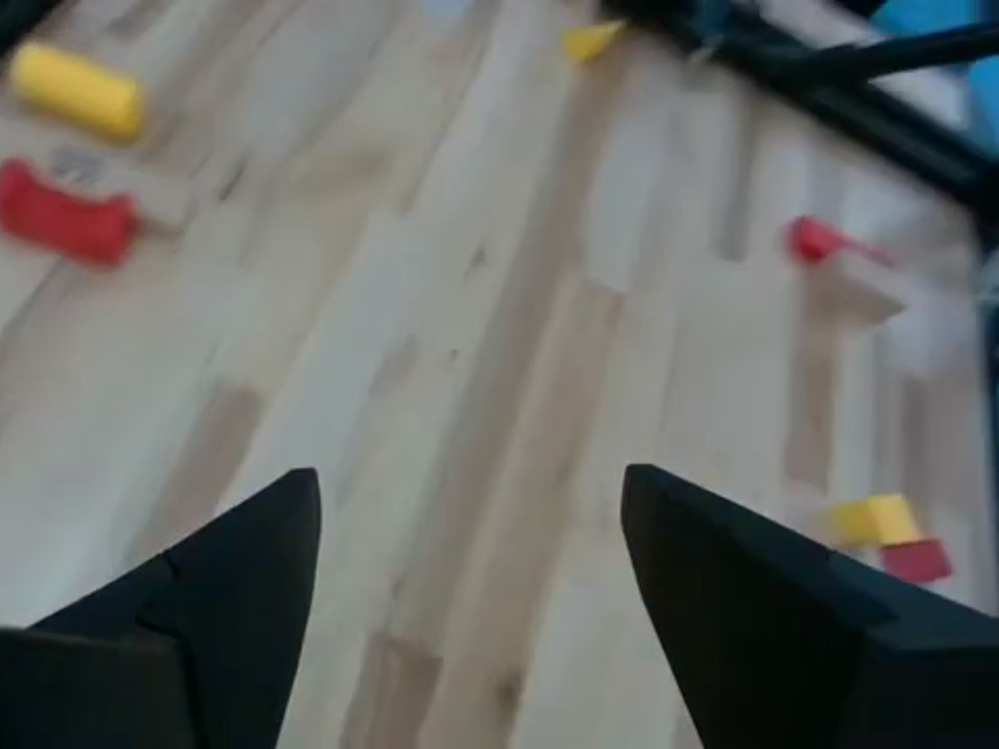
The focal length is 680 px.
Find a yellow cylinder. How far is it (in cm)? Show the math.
Position in the image: (65, 84)
Endpoints: (67, 116), (91, 61)
Span in pixels = sqrt((91 - 67)^2 + (116 - 61)^2) = 60 px
Actual span ≈ 3.3 cm
Depth = focal length * actual span / span in pixels = 680 * 3.3 / 60 = 37.4 cm
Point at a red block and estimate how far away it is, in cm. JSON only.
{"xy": [84, 227], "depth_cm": 34.2}
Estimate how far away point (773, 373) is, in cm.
47.3
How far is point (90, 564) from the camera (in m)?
0.297
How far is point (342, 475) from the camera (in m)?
0.349
